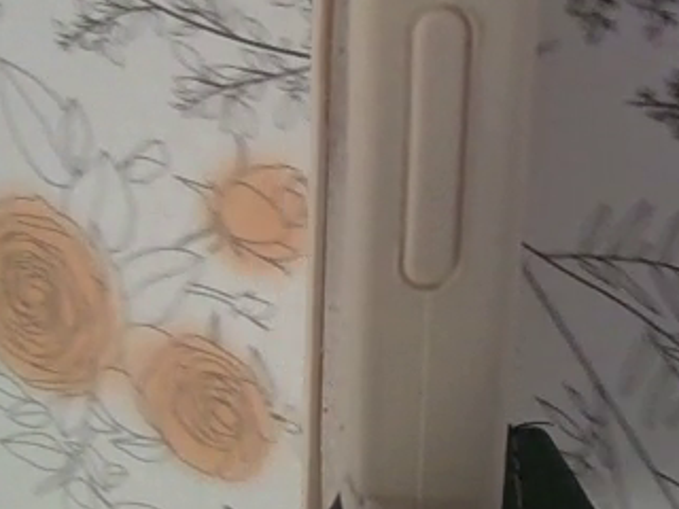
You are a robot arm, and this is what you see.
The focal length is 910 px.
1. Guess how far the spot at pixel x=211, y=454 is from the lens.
About 17.1 cm.
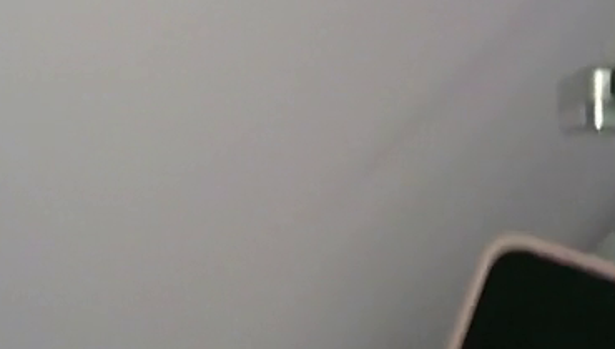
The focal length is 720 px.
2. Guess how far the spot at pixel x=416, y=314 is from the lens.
About 70.0 cm.
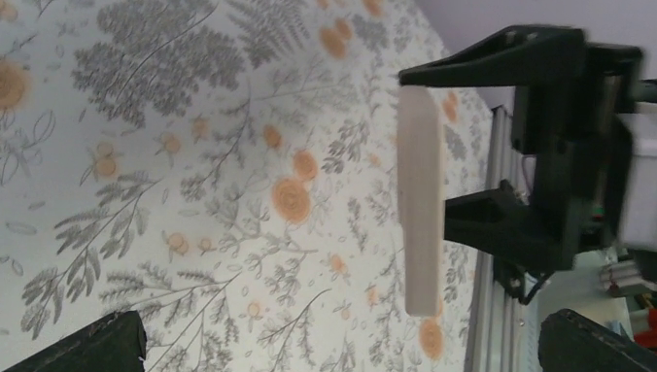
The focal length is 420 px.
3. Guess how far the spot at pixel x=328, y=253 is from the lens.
About 35.4 cm.
